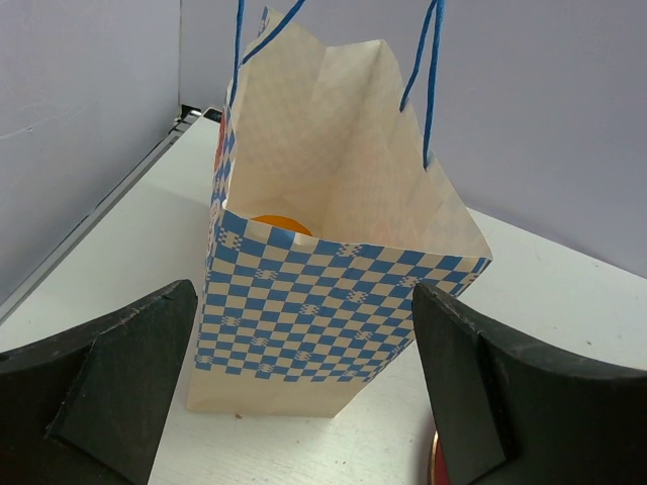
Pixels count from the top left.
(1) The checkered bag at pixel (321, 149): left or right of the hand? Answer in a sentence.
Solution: To center on the checkered bag, the arm must translate right.
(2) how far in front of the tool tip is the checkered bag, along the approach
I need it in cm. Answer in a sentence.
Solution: The remaining forward travel before the fingers are even with the checkered bag is 31.1 centimeters.
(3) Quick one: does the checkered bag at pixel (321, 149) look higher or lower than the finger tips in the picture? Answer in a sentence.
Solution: The checkered bag at pixel (321, 149) is higher in the picture.
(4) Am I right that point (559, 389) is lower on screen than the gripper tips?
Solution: Yes.
